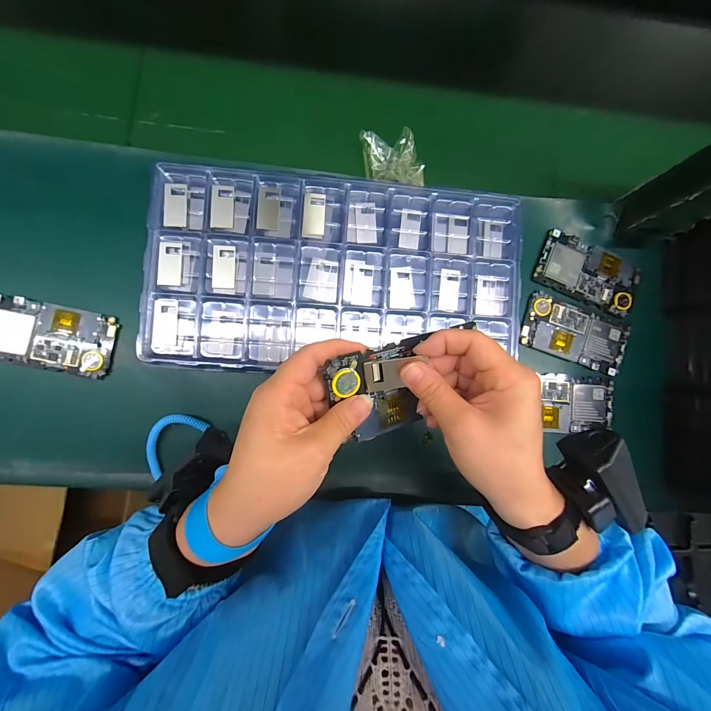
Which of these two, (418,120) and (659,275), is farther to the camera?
(418,120)

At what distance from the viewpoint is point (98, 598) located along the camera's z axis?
19.9 centimetres

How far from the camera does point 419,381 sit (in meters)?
0.21

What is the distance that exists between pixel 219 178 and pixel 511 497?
14.91 inches

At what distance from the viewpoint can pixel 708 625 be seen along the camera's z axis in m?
0.23

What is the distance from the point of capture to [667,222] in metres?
0.33

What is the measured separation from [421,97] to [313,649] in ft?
2.33

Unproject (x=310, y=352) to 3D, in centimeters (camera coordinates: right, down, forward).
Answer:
(-2.8, -0.2, 20.3)

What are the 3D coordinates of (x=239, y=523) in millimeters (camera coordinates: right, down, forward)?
(-67, 97, 185)

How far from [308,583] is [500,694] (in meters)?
0.11

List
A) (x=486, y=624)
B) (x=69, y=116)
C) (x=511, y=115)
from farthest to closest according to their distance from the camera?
(x=511, y=115)
(x=69, y=116)
(x=486, y=624)

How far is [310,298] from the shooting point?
13.28 inches

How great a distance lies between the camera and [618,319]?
383 mm

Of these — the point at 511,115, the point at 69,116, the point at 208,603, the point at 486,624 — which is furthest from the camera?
the point at 511,115

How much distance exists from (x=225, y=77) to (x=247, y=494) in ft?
2.20

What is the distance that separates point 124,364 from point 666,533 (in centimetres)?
92.2

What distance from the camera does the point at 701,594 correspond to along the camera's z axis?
0.59 meters

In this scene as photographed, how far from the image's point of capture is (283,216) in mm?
336

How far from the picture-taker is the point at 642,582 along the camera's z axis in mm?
212

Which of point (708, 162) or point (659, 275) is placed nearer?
point (708, 162)

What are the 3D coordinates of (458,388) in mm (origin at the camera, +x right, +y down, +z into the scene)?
(74, 24, 233)

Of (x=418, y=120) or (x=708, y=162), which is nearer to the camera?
(x=708, y=162)

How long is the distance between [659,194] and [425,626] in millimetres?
438
